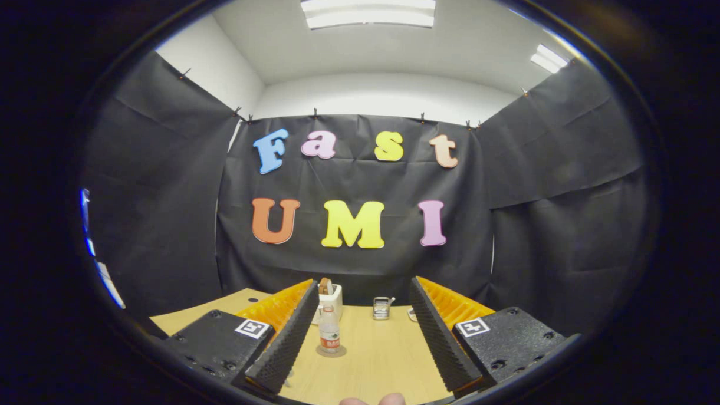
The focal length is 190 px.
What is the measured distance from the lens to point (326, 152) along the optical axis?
48.28 inches

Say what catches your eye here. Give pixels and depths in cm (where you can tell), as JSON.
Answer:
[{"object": "round grey coaster", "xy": [331, 352]}, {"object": "clear patterned cup", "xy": [381, 308]}, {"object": "white box", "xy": [332, 298], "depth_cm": 63.4}, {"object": "wooden table", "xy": [381, 358]}]

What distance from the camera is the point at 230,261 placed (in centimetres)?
104.1

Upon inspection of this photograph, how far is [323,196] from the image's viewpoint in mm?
1129

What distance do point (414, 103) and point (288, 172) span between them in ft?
4.626

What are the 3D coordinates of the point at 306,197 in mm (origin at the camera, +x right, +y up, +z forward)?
(-323, 37, 1134)

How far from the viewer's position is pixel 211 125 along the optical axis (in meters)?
1.040

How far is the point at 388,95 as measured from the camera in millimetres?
1686

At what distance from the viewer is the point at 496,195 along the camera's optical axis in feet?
3.248

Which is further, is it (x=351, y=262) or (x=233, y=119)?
(x=233, y=119)

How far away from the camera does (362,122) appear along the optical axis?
129.6cm

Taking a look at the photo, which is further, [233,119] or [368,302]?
[233,119]

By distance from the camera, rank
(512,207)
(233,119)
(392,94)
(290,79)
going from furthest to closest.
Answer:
(290,79) > (392,94) > (233,119) > (512,207)

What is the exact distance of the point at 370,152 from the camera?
47.65 inches

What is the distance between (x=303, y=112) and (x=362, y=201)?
1.051 metres

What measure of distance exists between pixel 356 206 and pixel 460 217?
0.632 metres

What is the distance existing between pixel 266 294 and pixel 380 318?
0.619 m

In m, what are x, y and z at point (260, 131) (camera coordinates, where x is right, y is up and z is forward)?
(-0.832, 0.685, 1.359)
